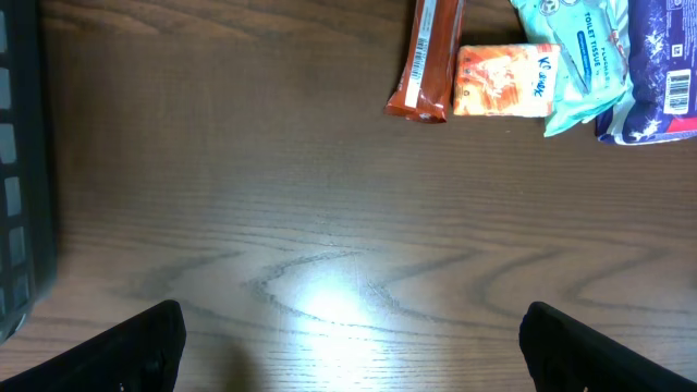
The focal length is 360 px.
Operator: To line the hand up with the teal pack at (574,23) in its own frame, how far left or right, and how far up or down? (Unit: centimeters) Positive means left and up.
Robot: -16.8, 7.4
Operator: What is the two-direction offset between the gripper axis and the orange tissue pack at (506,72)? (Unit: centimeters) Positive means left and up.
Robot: -12.2, 3.8
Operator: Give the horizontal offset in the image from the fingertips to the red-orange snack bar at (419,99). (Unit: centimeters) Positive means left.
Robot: -5.5
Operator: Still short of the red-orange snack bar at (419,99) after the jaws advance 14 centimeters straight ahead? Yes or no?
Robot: Yes.
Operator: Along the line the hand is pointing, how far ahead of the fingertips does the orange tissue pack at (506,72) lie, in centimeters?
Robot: 22.1
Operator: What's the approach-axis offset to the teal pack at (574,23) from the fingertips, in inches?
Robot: 8.8
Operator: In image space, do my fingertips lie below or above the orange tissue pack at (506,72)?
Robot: Below.
